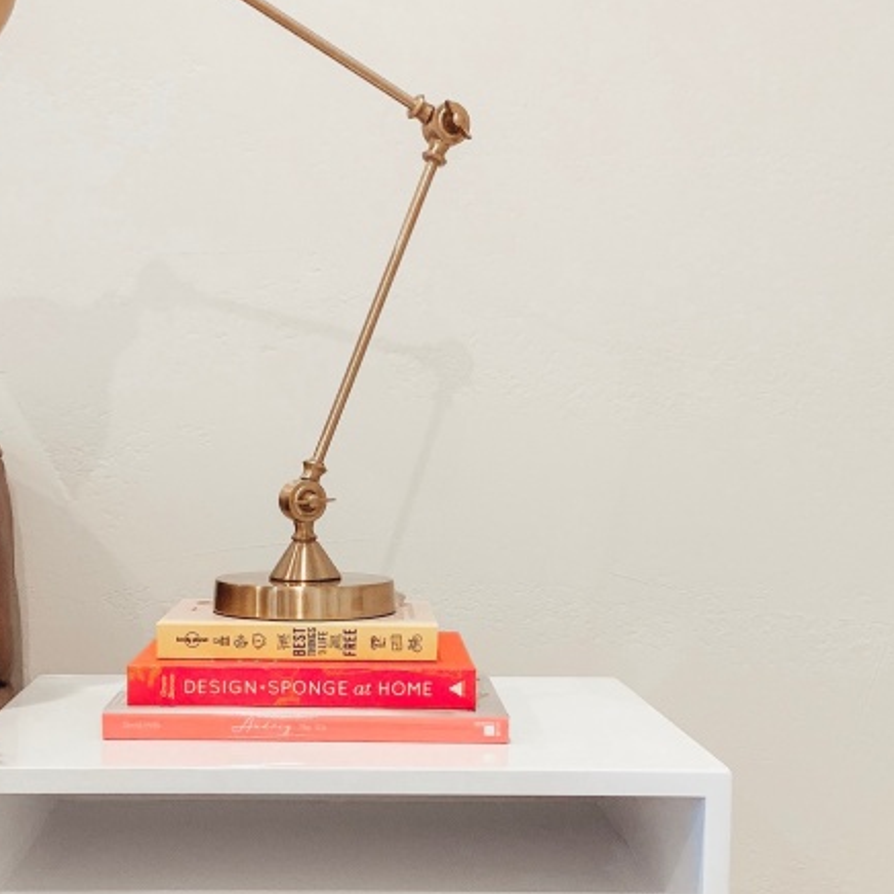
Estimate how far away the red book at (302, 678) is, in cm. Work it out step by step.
Opposite edges: (126, 669), (475, 671)
Real span ≈ 25.4 cm
Span in pixels = √((475 − 126)² + (671 − 669)²) = 349 px
Focal length ≈ 1530 px
Depth = focal length × real span / span in pixels = 1530 × 25.4 / 349 = 111.4 cm
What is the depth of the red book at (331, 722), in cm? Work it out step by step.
Opposite edges: (102, 714), (508, 714)
Real span ≈ 28.6 cm
Span in pixels = 508 − 102 = 406 px
Depth = focal length × real span / span in pixels = 1530 × 28.6 / 406 = 107.8 cm
